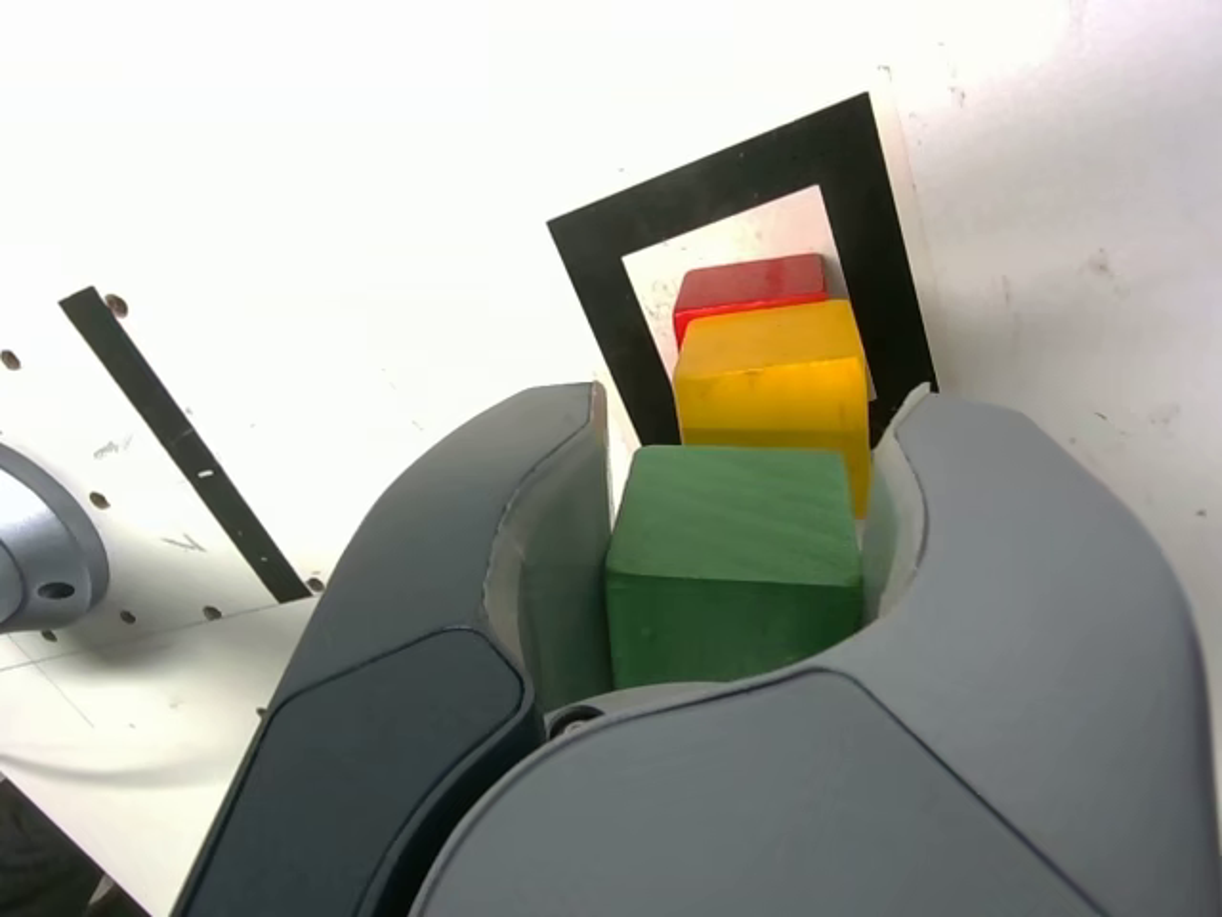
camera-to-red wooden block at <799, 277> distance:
201 mm
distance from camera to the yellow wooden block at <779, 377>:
157 mm
